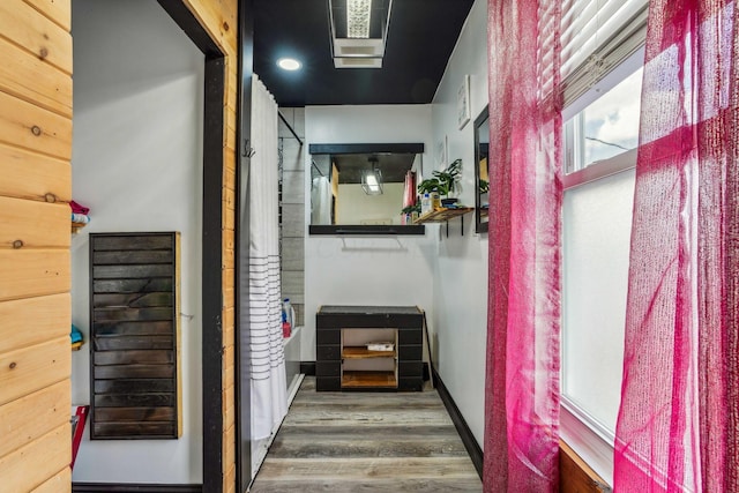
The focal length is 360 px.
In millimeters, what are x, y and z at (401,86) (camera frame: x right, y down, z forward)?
(260, -1313, 2930)

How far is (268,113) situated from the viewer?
2.10 m

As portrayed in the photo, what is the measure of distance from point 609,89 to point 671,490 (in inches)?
36.8

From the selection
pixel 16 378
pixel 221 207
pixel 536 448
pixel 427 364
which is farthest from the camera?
pixel 427 364

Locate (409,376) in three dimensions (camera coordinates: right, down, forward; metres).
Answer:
(0.32, 1.05, 2.89)

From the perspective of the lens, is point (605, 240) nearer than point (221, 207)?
Yes

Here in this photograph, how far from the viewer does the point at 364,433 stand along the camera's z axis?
7.32 ft

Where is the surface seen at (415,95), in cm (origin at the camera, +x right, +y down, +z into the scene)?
(40, -132, 312)

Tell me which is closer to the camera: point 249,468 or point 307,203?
point 249,468

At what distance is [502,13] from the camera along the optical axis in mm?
1155

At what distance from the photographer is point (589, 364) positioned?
3.56ft

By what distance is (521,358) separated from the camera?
1010 millimetres

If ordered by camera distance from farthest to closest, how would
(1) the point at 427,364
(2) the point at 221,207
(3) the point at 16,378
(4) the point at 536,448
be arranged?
(1) the point at 427,364
(2) the point at 221,207
(4) the point at 536,448
(3) the point at 16,378

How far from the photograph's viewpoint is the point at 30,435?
2.23ft

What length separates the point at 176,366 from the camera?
160 cm

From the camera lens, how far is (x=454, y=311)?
243 centimetres

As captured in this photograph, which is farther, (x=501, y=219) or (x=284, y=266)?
(x=284, y=266)

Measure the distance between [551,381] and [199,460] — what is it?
155 centimetres

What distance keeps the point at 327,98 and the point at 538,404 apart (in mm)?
2886

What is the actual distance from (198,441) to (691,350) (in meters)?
1.82

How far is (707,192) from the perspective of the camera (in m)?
0.49

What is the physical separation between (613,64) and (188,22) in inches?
54.5

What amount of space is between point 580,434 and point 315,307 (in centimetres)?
251
